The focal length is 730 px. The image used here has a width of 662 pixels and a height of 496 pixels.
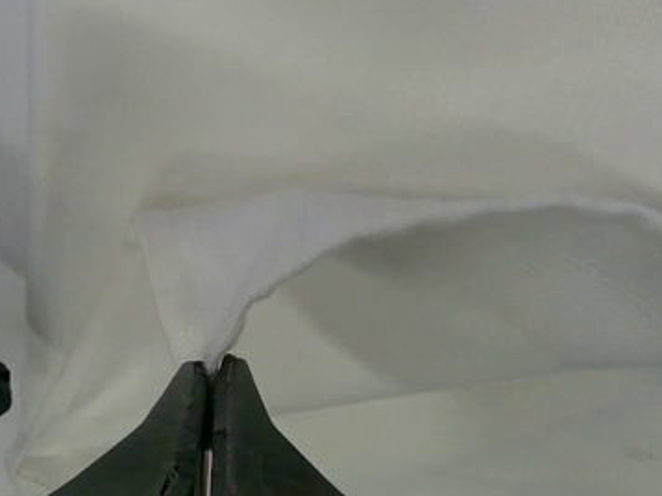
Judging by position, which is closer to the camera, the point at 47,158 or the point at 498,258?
the point at 498,258

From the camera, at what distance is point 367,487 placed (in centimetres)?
23.7

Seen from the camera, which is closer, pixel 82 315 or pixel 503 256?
pixel 503 256

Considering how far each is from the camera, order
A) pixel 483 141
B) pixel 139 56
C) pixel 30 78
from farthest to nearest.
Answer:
pixel 30 78, pixel 139 56, pixel 483 141

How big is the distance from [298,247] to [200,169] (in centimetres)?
4.4

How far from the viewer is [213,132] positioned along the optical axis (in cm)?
22.7

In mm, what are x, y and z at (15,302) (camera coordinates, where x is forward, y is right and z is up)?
(288, -130, -22)

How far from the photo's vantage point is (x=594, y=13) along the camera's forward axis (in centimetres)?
17.8

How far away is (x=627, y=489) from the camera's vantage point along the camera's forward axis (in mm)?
203

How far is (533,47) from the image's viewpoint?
0.605 ft

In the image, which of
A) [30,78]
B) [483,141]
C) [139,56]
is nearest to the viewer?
[483,141]

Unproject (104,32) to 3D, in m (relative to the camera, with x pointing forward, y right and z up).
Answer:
(0.234, -0.074, 0.070)

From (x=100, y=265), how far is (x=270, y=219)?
0.079 m

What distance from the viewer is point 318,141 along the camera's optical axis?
213 millimetres

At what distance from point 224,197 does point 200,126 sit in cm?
2.3

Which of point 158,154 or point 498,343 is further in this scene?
point 158,154

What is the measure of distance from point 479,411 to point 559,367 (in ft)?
0.088

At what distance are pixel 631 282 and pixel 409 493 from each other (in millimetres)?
94

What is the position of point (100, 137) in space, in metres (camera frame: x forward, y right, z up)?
(0.246, -0.079, 0.038)

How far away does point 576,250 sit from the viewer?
19.2 centimetres

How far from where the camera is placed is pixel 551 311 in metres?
0.199

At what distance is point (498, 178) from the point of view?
0.196 meters

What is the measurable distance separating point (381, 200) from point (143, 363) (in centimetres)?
11.5
